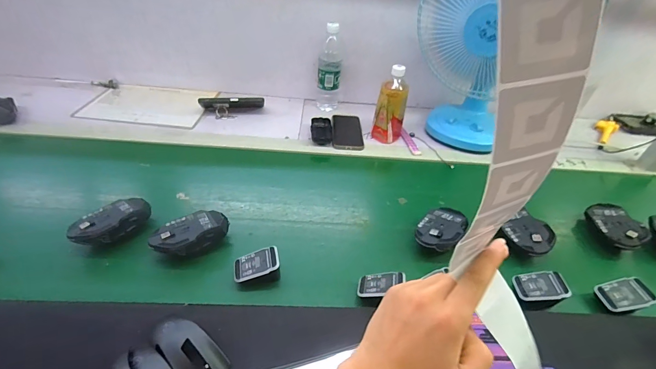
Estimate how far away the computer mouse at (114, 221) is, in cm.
53.1
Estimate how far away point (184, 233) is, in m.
0.503
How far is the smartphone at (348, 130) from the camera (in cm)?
83.6
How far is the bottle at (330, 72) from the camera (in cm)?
88.2
